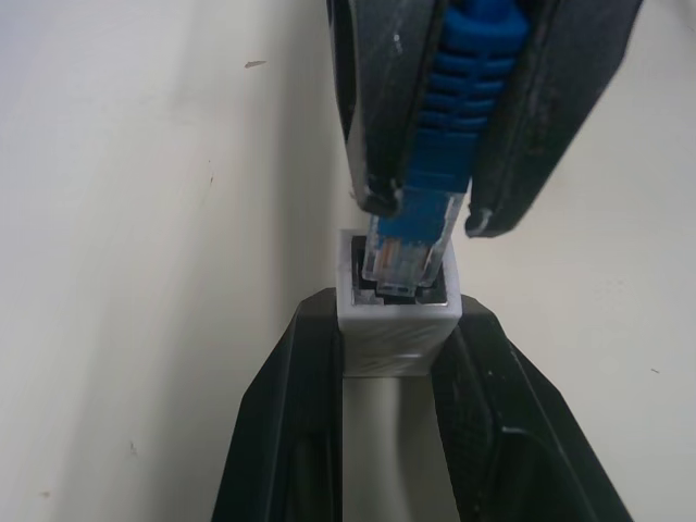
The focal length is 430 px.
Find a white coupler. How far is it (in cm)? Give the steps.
Location: (399, 310)
Endpoints: (336, 303), (461, 303)
Apparent size = 461 − 336 = 125 px
Actual size ≈ 2.1 cm
Distance from the camera = focal length × actual size ÷ apparent size = 430 × 2.1 ÷ 125 = 7.2 cm
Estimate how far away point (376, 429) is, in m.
0.089
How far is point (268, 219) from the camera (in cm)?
11.5
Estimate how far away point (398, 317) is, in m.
0.070
